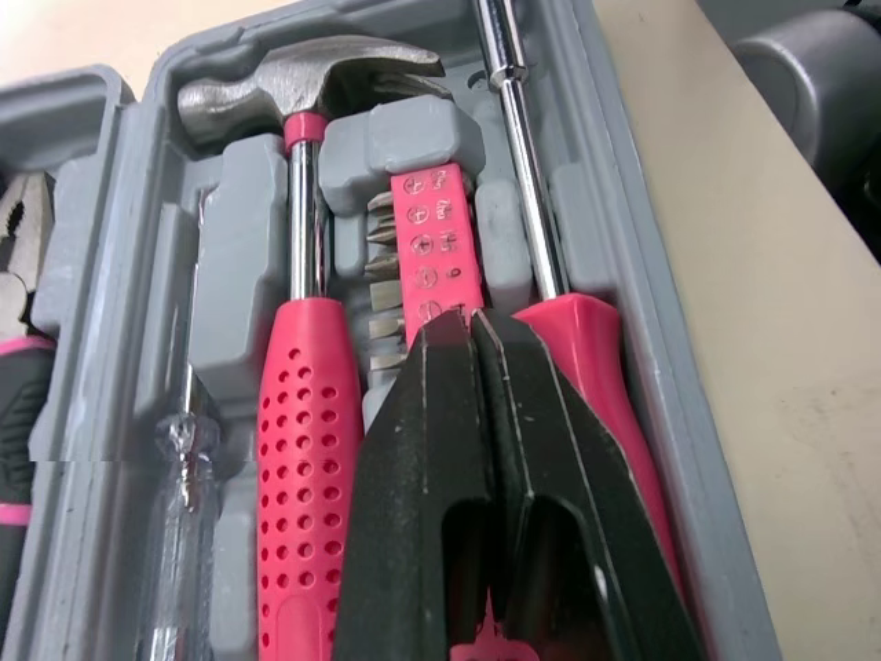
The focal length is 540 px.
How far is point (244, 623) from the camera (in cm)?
9.8
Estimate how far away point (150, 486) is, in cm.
11.2
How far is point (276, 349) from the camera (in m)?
0.114
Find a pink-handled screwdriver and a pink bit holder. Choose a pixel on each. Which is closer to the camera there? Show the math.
Pink-handled screwdriver: pixel (592, 372), depth ~ 9.3 cm
Pink bit holder: pixel (437, 248), depth ~ 11.4 cm
Depths: 9.3 < 11.4
Closer to the camera: pink-handled screwdriver
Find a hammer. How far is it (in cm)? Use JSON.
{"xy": [302, 81], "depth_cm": 14.5}
